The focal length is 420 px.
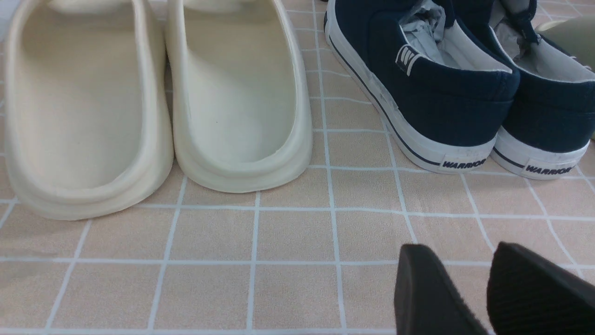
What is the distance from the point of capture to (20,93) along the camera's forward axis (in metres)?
0.268

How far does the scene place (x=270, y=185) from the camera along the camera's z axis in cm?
26.9

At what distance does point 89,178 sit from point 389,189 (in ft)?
0.624

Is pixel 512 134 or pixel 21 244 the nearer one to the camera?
pixel 21 244

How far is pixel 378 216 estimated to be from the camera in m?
0.268

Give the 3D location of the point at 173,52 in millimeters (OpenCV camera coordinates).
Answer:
(-92, -88, 308)

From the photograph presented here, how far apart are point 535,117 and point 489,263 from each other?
102 millimetres

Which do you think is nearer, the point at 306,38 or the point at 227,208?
the point at 227,208

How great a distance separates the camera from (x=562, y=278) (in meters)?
0.100

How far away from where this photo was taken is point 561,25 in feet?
1.289

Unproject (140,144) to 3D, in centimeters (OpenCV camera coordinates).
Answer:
(-9.3, -1.7, 24.7)

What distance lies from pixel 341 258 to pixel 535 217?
13.6 cm

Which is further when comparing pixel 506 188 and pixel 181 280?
pixel 506 188

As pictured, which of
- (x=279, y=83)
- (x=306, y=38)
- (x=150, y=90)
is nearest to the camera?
(x=150, y=90)

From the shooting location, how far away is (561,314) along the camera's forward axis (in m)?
0.087

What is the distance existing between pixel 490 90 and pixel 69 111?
0.274 metres

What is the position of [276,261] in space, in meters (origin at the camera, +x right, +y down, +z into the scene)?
(-0.013, 0.051, 0.238)

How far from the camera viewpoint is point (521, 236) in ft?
0.867

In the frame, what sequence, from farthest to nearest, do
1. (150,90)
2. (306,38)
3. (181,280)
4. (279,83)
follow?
(306,38)
(279,83)
(150,90)
(181,280)

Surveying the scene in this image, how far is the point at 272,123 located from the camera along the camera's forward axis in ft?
0.975

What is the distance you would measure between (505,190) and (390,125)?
93 millimetres

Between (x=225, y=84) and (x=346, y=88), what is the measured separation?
107mm

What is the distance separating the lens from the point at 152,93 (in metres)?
0.270
